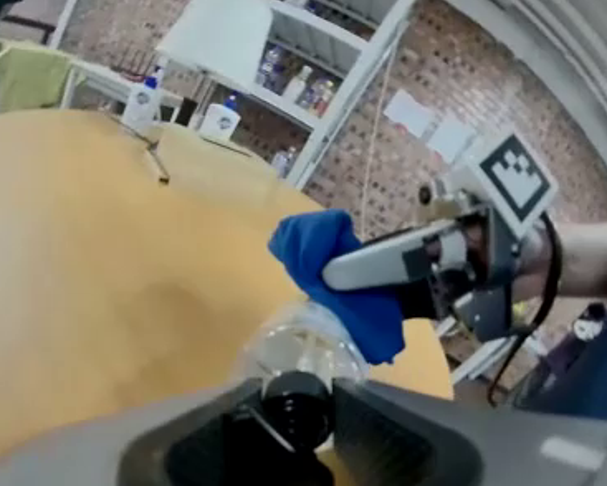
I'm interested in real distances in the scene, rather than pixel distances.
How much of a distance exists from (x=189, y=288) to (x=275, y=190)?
531 millimetres

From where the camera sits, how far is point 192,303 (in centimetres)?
21.6

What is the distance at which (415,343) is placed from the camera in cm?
39.5

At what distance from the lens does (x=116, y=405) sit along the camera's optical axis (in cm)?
10.9

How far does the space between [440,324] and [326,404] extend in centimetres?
219.8

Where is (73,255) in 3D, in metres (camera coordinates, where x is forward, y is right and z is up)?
(0.173, -0.205, -0.008)

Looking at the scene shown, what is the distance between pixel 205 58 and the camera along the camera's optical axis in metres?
0.366

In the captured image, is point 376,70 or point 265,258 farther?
point 376,70

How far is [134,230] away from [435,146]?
184.1 centimetres

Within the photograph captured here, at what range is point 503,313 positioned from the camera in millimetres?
167

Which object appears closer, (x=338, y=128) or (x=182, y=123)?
(x=182, y=123)

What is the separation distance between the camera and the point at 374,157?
166.2 cm

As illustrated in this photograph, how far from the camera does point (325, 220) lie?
0.603 feet

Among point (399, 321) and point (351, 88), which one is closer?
point (399, 321)

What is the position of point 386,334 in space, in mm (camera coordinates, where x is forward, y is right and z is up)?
(182, 65, -70)

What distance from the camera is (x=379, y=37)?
91.9 centimetres

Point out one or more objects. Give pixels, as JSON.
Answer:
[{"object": "brick wall", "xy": [475, 53]}, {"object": "soap dispenser", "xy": [300, 354]}]

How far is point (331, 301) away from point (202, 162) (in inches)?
13.88
